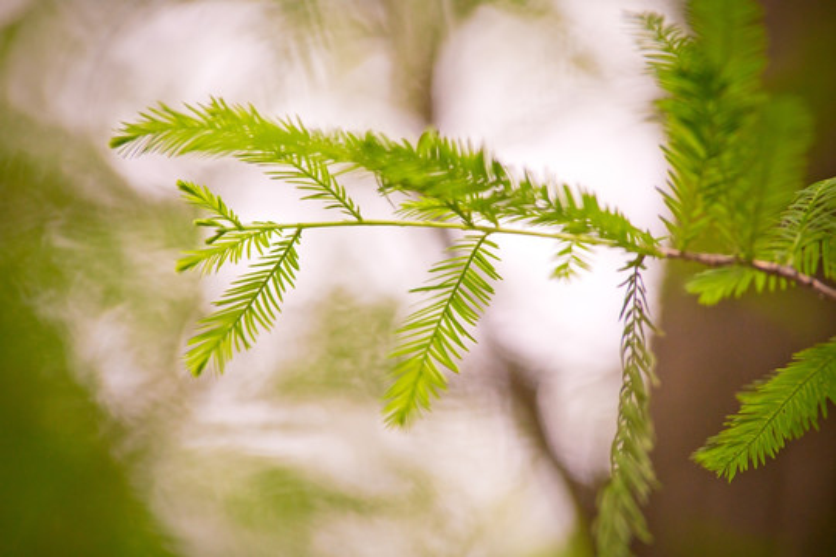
From the lens, the conifer sprig at (x=440, y=327) is about 18cm away.
Of point (x=733, y=440) and the fern-like foliage at (x=390, y=164), the more remote from the camera is point (x=733, y=440).
The range from the camera to the branch at (x=429, y=226) is 18cm.
Looking through the camera, point (x=821, y=384) is about 19cm away.
The actual distance between the fern-like foliage at (x=390, y=164) and the branch at (x=429, y=226) is close to 3cm.
